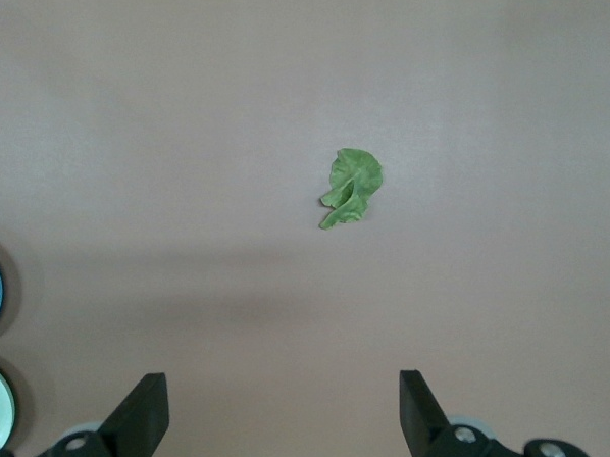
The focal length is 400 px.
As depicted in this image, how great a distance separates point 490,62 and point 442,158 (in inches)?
6.44

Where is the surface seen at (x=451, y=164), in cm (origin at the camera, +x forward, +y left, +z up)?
(62.0, -23.1, 10.1)

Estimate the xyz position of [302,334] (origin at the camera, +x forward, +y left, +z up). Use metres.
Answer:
(0.646, 0.004, -0.173)

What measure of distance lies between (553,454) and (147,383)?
0.124 m

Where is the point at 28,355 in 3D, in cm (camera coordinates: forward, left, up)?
(65.4, 46.1, -21.2)

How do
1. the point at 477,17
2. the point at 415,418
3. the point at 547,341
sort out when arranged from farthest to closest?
1. the point at 547,341
2. the point at 477,17
3. the point at 415,418

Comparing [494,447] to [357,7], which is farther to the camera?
[357,7]

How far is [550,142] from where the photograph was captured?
0.615 m

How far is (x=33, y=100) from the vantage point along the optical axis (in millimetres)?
620

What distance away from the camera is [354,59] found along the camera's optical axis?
609mm

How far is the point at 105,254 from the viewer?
25.16 inches

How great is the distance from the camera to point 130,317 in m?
0.647

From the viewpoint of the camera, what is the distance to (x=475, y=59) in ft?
1.988

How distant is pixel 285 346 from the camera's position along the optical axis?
0.648 metres

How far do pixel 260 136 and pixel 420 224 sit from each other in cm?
29.0

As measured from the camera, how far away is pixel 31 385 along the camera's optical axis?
2.159 feet

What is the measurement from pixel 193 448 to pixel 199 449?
11 mm

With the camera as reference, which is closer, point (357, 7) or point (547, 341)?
point (357, 7)

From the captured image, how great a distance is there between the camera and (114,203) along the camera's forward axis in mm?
632

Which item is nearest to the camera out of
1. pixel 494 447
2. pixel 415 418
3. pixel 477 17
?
pixel 494 447

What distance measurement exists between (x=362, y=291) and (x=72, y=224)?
479 mm

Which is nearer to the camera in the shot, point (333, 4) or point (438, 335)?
point (333, 4)

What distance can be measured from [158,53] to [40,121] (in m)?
0.216
